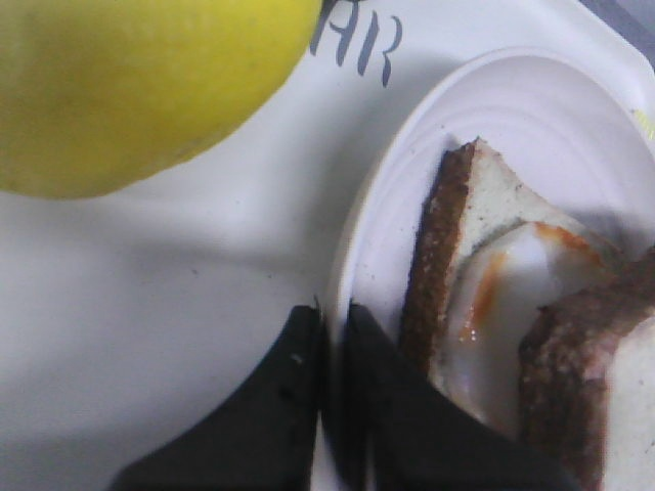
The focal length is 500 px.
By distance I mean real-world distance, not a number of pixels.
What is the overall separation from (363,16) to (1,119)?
14.4 centimetres

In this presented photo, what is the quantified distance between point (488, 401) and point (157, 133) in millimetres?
117

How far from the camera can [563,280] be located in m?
0.166

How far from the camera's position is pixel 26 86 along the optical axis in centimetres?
7.5

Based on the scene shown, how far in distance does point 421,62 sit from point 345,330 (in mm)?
136

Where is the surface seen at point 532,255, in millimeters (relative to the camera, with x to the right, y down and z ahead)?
(65, 10, 160)

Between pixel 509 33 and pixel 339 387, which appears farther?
pixel 509 33

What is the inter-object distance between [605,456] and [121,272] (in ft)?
0.439

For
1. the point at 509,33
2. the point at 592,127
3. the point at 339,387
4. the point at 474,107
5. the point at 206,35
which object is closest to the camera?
the point at 206,35

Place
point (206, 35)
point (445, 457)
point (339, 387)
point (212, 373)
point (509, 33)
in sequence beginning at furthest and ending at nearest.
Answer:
point (509, 33) > point (212, 373) > point (339, 387) > point (206, 35) > point (445, 457)

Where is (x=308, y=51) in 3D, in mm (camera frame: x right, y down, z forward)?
(-7, -59, 172)

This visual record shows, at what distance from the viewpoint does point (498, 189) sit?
0.539 ft

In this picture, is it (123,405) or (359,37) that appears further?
(359,37)

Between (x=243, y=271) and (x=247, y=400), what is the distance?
0.235ft

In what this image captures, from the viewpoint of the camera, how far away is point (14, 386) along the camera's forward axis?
11.0 centimetres

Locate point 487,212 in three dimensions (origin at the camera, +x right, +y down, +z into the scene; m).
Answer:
(0.051, -0.003, 0.161)

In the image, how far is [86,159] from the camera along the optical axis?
85mm

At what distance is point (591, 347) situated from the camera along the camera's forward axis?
0.446ft

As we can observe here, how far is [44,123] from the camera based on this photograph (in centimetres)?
7.9

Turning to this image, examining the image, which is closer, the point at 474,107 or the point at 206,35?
the point at 206,35

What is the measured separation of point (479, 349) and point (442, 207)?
4.5cm

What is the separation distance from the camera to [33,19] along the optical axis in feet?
0.233

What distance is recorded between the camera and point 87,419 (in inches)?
4.66
